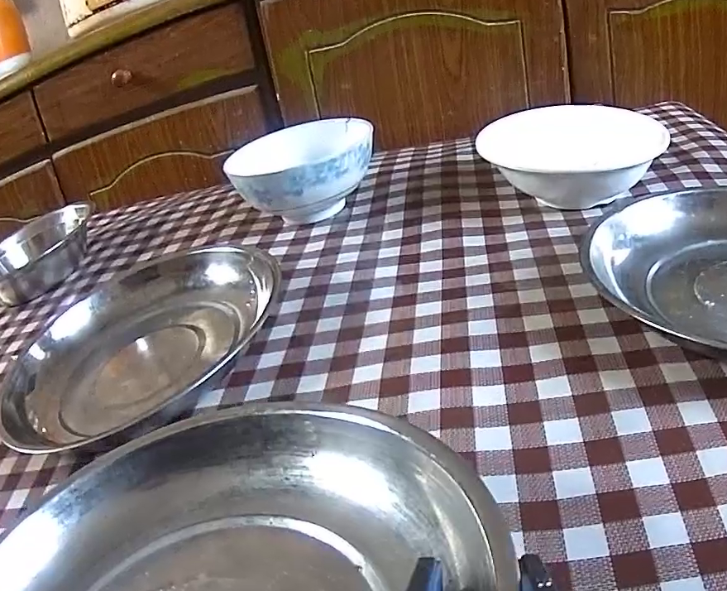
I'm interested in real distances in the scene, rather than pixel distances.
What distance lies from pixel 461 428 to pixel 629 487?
0.268ft

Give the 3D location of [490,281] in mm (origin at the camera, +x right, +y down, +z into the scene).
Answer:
(80, -10, 387)

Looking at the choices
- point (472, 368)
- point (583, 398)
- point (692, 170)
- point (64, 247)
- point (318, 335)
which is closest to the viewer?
point (583, 398)

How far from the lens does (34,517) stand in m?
0.191

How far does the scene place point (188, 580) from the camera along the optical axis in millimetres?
190

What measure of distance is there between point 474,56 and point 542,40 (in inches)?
3.45

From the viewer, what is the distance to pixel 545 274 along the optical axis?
1.247ft

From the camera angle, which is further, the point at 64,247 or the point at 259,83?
the point at 259,83

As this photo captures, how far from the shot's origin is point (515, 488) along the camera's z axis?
0.760 feet

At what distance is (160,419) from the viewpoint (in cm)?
31.3

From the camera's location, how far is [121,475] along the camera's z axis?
210 millimetres

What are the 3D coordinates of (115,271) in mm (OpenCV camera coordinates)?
(-244, -33, 572)

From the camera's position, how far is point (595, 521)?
0.208 m

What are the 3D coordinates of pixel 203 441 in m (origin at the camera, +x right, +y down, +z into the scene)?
(-0.059, 0.050, 0.214)

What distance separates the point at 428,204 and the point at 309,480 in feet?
1.140

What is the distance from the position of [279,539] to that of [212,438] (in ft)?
0.145

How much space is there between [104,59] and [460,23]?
50.6cm

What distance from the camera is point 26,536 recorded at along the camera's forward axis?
7.33 inches

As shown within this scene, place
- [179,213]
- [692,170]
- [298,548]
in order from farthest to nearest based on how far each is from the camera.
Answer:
[179,213] → [692,170] → [298,548]

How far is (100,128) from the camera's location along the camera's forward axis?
87.1 centimetres

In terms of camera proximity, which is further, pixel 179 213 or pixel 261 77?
pixel 261 77

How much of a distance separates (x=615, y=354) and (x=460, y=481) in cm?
17.0

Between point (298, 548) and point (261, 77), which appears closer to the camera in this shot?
point (298, 548)
